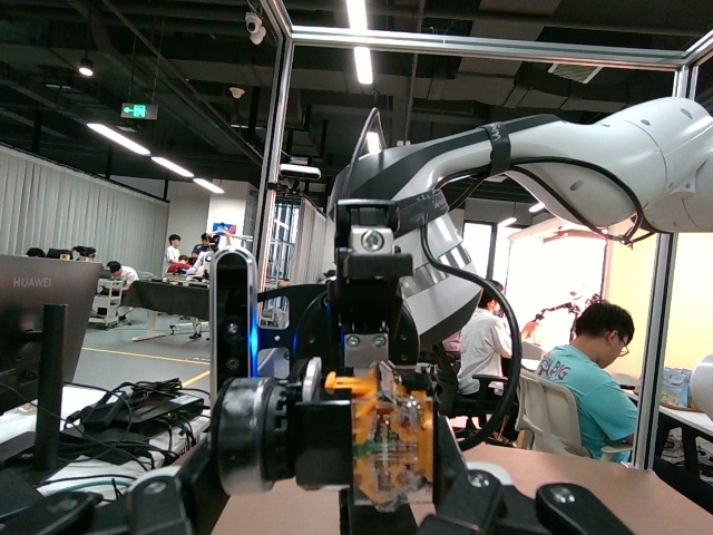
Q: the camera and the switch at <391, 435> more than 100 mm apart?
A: yes
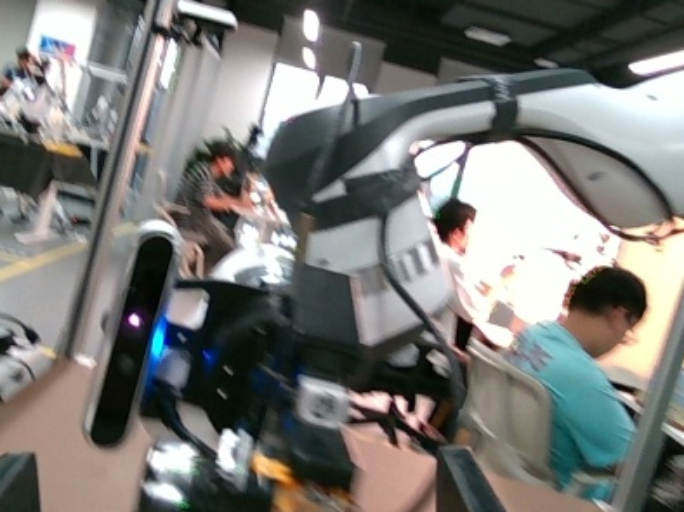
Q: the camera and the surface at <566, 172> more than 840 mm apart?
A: no
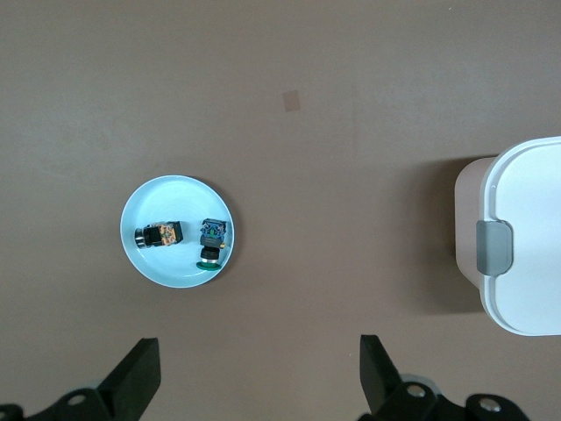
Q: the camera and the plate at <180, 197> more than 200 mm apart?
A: yes
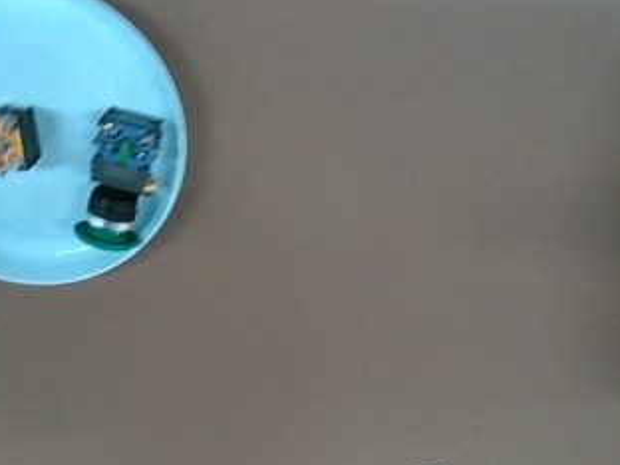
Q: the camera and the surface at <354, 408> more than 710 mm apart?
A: no
